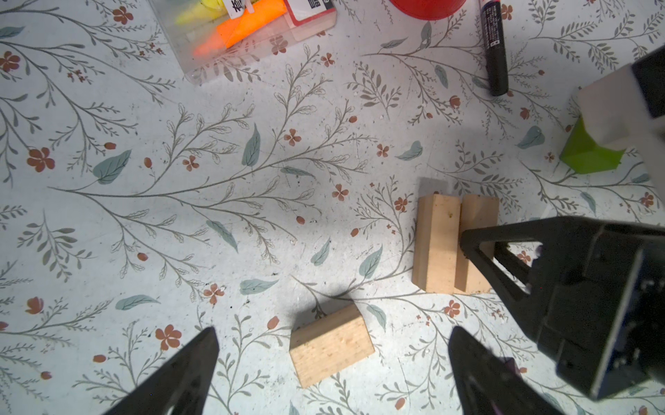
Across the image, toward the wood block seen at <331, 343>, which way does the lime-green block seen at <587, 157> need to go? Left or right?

Left.

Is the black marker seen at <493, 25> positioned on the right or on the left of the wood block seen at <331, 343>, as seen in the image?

Right.

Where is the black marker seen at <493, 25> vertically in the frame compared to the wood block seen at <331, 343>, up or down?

Up.

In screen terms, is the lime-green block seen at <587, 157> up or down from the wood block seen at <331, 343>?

Up.

